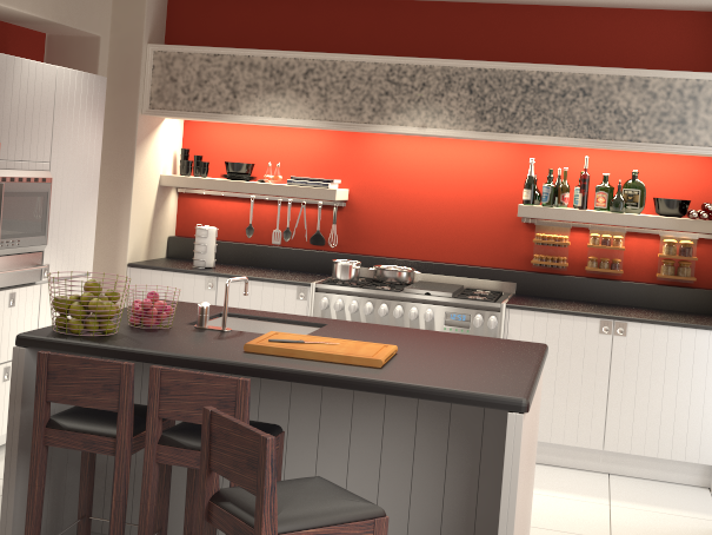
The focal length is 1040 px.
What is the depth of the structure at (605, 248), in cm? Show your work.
Opposite edges: (604, 227), (604, 274)
Physical size ≈ 32.8 cm
Apparent size = 274 - 227 = 47 px
Distance from the camera = focal length * physical size / apparent size = 1040 * 32.8 / 47 = 725.8 cm
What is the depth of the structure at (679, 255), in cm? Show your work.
Opposite edges: (679, 233), (679, 281)
Physical size ≈ 33.0 cm
Apparent size = 281 - 233 = 48 px
Distance from the camera = focal length * physical size / apparent size = 1040 * 33.0 / 48 = 715.0 cm
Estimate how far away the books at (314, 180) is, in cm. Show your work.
Opposite edges: (287, 180), (341, 180)
Physical size ≈ 40.2 cm
Apparent size = 341 - 287 = 54 px
Distance from the camera = focal length * physical size / apparent size = 1040 * 40.2 / 54 = 774.2 cm
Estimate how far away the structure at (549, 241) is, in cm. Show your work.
Opposite edges: (553, 221), (549, 268)
Physical size ≈ 33.4 cm
Apparent size = sqrt((553 - 549)^2 + (268 - 221)^2) = 47 px
Distance from the camera = focal length * physical size / apparent size = 1040 * 33.4 / 47 = 739.1 cm
